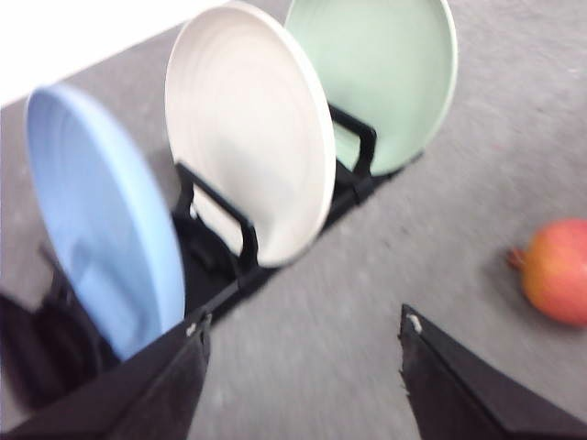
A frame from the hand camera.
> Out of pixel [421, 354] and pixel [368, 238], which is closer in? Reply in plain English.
Measured from the camera, the closer of pixel [421, 354] and pixel [368, 238] is pixel [421, 354].
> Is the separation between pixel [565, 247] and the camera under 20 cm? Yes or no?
no
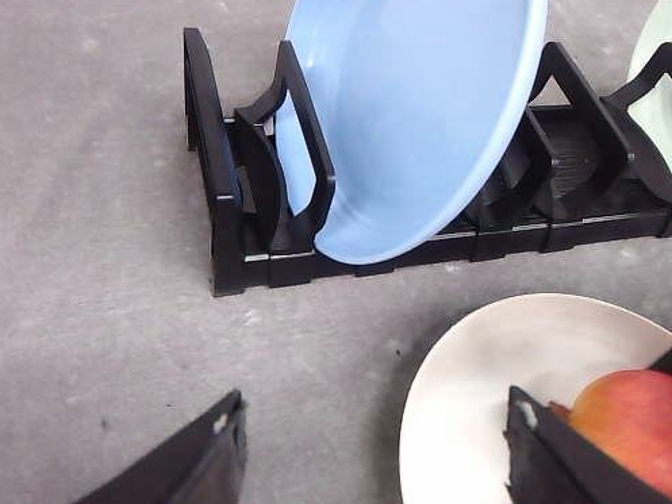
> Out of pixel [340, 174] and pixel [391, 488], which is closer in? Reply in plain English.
Measured from the camera, the closer of pixel [340, 174] and pixel [391, 488] is pixel [391, 488].
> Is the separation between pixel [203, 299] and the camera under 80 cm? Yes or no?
yes
